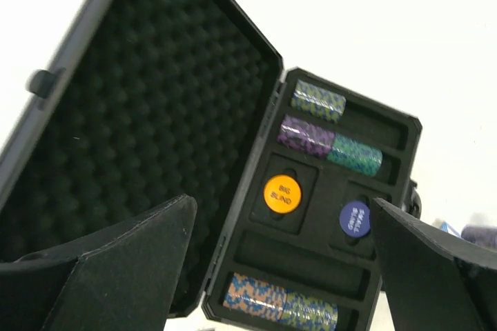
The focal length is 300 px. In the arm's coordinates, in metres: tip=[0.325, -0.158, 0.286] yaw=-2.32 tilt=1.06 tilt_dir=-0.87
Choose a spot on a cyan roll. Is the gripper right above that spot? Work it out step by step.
Cyan roll: pixel (352, 154)
Spot straight below the gripper: (250, 211)
Error right in the picture ≈ 0.126 m
Error up in the picture ≈ 0.072 m
Picture right, in the arm's axes = (cos(yaw), sin(yaw)) = (cos(-2.32), sin(-2.32)) = (-0.681, -0.732)
Picture up, in the arm's axes = (-sin(yaw), cos(yaw)) = (0.732, -0.681)
Move = error right × picture right + error up × picture up = 0.126 × (-0.681, -0.732) + 0.072 × (0.732, -0.681) = (-0.033, -0.141) m
Goal = tip + move = (0.325, -0.158) + (-0.033, -0.141) = (0.292, -0.299) m
Length of the move = √((-0.033)² + (-0.141)²) = 0.145 m
Lined up (within 0.02 m)? 0.145 ≥ 0.02, so no
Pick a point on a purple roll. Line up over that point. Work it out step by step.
Purple roll: pixel (304, 137)
Spot straight below the gripper: (250, 211)
Error right in the picture ≈ 0.063 m
Error up in the picture ≈ 0.091 m
Picture right, in the arm's axes = (cos(yaw), sin(yaw)) = (cos(-2.32), sin(-2.32)) = (-0.681, -0.732)
Picture up, in the arm's axes = (-sin(yaw), cos(yaw)) = (0.732, -0.681)
Move = error right × picture right + error up × picture up = 0.063 × (-0.681, -0.732) + 0.091 × (0.732, -0.681) = (0.024, -0.108) m
Goal = tip + move = (0.325, -0.158) + (0.024, -0.108) = (0.349, -0.266) m
Length of the move = √(0.024² + (-0.108)²) = 0.111 m
Already lined up (within 0.02 m)? 0.111 ≥ 0.02, so no
